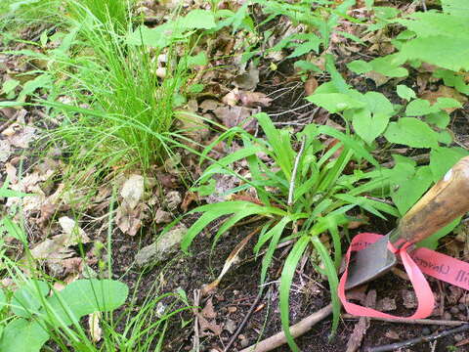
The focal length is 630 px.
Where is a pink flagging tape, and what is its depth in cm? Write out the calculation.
Location: (410, 271)
Opposite edges: (340, 278), (468, 278)
Apparent size = 468 - 340 = 128 px
Physical size ≈ 15.6 cm
Depth = focal length · physical size / apparent size = 630 · 15.6 / 128 = 76.8 cm
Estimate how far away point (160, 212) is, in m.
1.03
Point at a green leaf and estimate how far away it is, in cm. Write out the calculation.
Location: (330, 280)
Opposite edges: (317, 236), (336, 330)
Apparent size = √((336 - 317)² + (330 - 236)²) = 96 px
Physical size ≈ 12.5 cm
Depth = focal length · physical size / apparent size = 630 · 12.5 / 96 = 82.0 cm
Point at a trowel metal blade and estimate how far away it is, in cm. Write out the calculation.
Location: (370, 263)
Opposite edges: (345, 286), (388, 241)
Apparent size = √((388 - 345)² + (286 - 241)²) = 62 px
Physical size ≈ 8.2 cm
Depth = focal length · physical size / apparent size = 630 · 8.2 / 62 = 83.3 cm
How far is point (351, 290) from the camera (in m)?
0.86
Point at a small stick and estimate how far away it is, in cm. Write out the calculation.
Location: (297, 162)
Opposite edges: (287, 204), (315, 109)
Apparent size = √((315 - 287)² + (204 - 109)²) = 99 px
Physical size ≈ 12.9 cm
Depth = focal length · physical size / apparent size = 630 · 12.9 / 99 = 82.1 cm
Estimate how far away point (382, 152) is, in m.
0.97
